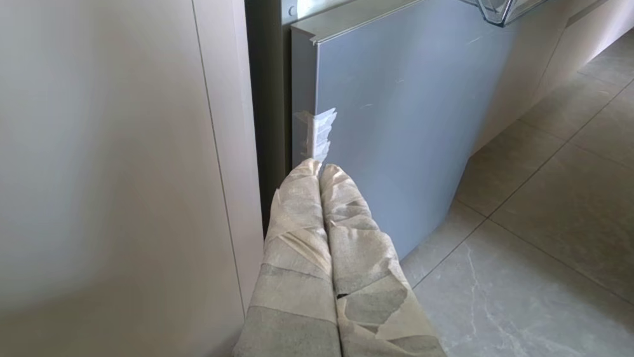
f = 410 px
If you stretched a string from pixel (133, 248) straight to pixel (14, 49), how long would it be in mm? -> 283
If you stretched a string from pixel (627, 315) straight to pixel (447, 329), how long would it be in mm? -> 487
If you stretched a string from pixel (511, 163) straight to pixel (603, 10), how long would it be in mm? -> 703
Is pixel (447, 329) out past 3000 mm from the camera? -> no
